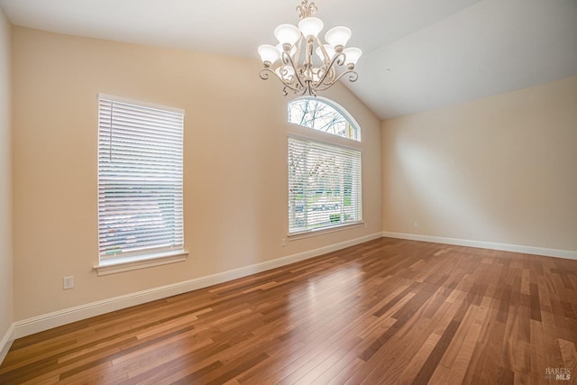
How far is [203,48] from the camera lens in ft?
9.38

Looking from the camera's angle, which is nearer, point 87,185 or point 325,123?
point 87,185

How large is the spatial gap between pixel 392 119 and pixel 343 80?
1.95 metres

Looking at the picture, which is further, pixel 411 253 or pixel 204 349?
pixel 411 253

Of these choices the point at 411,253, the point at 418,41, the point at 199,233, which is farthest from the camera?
the point at 411,253

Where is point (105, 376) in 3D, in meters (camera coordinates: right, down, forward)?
(-1.19, 1.19, 1.53)

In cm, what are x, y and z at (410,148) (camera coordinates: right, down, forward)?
(300, -109, 577)

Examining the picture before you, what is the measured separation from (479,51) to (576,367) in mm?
4135

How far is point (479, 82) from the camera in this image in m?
4.34

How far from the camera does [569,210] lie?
400 centimetres

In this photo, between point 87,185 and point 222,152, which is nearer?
point 87,185

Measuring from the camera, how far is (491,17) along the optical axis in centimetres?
312

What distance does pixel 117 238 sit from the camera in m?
2.41

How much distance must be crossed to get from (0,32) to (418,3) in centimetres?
395

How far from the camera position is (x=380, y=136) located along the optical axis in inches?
247

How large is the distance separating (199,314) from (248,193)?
5.29 ft

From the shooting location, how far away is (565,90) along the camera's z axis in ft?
13.3

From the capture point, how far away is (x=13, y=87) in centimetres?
195

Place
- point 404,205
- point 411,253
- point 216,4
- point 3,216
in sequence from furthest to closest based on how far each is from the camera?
point 404,205 → point 411,253 → point 216,4 → point 3,216

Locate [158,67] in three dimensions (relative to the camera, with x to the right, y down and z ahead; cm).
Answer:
(-146, -140, 263)

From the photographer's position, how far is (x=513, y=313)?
2.25 meters

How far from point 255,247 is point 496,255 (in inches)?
171

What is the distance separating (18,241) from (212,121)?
6.97ft
